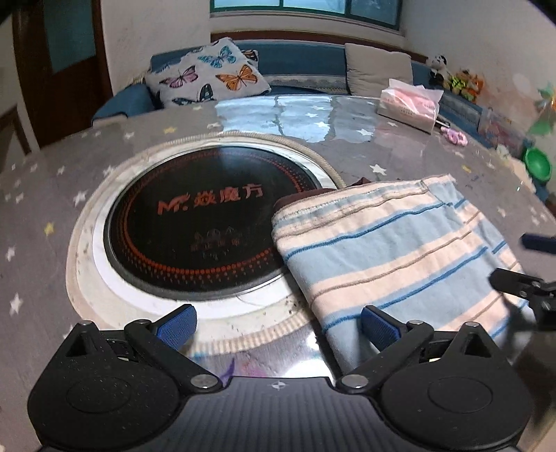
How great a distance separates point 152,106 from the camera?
47.37 inches

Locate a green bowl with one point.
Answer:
(538,163)

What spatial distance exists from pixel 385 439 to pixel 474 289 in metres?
0.17

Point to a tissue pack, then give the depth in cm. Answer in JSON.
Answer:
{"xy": [408, 108], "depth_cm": 40.8}

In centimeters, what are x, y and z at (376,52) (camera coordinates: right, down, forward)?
(70.7, -141.7, 142.4)

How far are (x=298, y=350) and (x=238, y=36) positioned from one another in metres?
2.11

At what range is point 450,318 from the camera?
5.86 inches

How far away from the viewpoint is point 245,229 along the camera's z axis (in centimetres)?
23.0

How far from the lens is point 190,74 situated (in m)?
1.15

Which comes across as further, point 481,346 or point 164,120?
point 164,120

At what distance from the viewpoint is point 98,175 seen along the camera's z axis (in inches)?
11.40

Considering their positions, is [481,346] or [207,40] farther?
[207,40]

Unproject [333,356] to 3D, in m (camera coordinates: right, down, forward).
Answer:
(0.034, 0.072, 0.154)

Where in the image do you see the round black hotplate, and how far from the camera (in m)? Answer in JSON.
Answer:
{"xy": [205, 226], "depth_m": 0.232}

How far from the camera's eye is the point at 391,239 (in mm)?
188

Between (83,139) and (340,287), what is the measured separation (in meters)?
0.55

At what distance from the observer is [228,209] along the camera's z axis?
24.8cm

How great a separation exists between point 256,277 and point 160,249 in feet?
0.30

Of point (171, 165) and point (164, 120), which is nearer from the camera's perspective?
point (171, 165)

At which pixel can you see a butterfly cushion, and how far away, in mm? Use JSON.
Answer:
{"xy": [209, 80], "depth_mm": 1171}

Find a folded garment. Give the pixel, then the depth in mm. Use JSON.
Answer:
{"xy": [393, 250], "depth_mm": 182}

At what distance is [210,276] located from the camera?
196 millimetres
